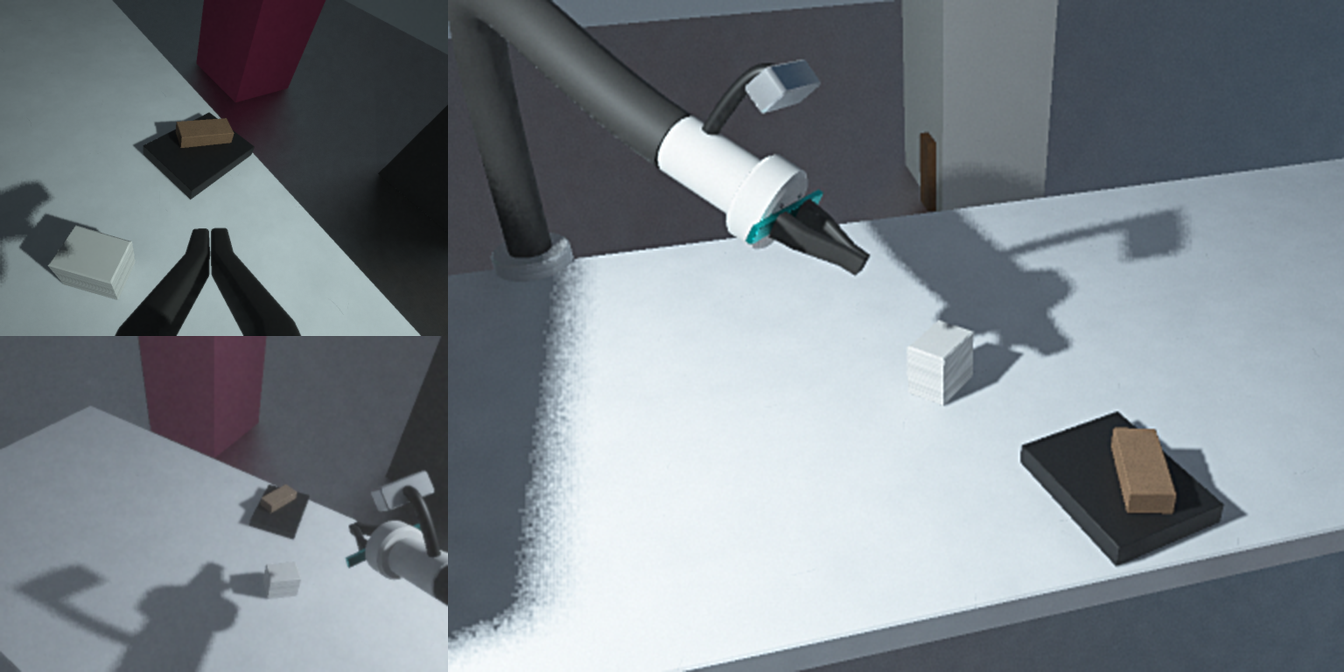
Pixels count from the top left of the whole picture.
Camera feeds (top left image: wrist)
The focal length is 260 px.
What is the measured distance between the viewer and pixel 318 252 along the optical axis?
333 mm

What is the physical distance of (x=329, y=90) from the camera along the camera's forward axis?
216.2 cm

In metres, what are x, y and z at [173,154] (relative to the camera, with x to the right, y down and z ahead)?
(-0.071, -0.019, 0.364)

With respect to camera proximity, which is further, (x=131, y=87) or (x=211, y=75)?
(x=211, y=75)

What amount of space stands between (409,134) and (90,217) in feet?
7.523

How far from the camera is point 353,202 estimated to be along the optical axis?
1409 millimetres

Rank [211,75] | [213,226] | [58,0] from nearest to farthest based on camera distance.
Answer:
[213,226], [58,0], [211,75]

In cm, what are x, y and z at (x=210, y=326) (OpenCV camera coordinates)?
(-1.3, 15.6, 25.7)

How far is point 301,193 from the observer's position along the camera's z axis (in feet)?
4.535

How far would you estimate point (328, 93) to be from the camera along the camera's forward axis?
6.990ft

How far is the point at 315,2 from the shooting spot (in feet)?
5.074

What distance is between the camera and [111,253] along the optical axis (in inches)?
9.10

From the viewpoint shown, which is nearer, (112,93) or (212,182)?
(212,182)

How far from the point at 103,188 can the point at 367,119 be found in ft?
6.913

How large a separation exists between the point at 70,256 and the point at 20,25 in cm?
56.1

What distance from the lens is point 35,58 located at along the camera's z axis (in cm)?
47.7

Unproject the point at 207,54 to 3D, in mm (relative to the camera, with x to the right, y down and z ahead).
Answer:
(-115, -805, 1860)

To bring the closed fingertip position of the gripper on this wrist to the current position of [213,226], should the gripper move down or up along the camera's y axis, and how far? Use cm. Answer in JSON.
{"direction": "down", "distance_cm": 3.7}

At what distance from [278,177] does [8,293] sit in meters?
1.283

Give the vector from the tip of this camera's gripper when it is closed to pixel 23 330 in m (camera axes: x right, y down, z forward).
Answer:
(-0.168, 0.105, 0.097)

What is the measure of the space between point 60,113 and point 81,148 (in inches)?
3.22

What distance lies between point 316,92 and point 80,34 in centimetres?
189.9

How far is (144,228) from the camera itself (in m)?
0.309

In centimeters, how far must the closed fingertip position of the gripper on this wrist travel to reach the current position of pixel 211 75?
192.0

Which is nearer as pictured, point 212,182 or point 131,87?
point 212,182

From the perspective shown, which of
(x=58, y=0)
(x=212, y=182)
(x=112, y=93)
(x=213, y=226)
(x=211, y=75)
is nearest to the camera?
(x=213, y=226)
